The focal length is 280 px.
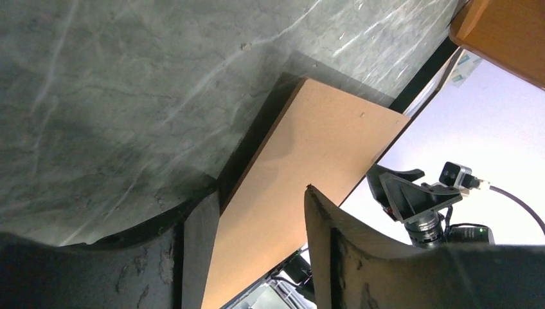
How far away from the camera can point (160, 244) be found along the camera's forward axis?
7.3 cm

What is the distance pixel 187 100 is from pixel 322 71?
3.50 inches

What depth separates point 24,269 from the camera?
3.6 centimetres

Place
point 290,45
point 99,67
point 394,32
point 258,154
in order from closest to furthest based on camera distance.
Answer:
point 99,67 < point 290,45 < point 258,154 < point 394,32

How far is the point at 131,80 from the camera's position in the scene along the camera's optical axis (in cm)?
7.2

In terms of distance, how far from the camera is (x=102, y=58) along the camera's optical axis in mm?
63

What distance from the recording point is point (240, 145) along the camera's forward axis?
0.141 m

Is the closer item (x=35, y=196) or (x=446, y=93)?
(x=35, y=196)

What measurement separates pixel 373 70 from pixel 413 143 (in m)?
0.770

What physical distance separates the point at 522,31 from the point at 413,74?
0.371 ft

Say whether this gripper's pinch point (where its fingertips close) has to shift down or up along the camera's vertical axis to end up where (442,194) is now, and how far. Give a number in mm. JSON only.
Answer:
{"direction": "down", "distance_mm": 42}

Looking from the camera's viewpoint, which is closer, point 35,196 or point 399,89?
point 35,196

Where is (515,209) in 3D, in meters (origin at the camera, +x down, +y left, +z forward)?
(0.152, -0.695, 0.783)

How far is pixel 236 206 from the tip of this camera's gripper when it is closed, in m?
0.035

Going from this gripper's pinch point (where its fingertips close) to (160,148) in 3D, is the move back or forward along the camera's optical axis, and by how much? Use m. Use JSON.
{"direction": "back", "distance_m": 0.051}

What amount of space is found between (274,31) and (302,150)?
0.104 metres

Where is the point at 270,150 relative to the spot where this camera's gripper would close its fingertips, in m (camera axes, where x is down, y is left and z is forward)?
(-0.020, -0.005, 0.007)

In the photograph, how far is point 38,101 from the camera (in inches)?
2.33

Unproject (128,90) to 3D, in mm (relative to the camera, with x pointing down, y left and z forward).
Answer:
(-18, 38, 74)

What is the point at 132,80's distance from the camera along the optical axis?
72 mm

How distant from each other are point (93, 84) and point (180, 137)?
0.039m

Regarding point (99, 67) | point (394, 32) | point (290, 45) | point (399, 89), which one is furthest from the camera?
point (399, 89)

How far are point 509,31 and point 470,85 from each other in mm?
632

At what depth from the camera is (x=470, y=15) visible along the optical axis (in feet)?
0.924

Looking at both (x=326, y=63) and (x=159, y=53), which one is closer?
(x=159, y=53)

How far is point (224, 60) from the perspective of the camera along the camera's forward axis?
93mm

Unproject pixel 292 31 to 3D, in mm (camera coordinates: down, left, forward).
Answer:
(-49, -8, 110)
